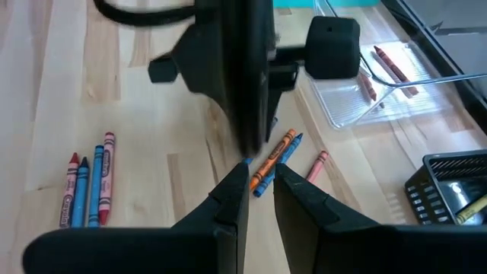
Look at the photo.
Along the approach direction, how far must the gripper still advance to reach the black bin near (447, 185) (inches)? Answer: 5.6 in
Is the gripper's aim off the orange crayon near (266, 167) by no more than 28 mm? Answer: no
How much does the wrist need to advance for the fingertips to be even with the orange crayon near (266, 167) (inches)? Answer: 5.4 in
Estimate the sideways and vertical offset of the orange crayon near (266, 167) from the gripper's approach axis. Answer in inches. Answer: right by 0.6 in / down by 2.6 in
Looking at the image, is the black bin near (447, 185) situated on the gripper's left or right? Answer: right
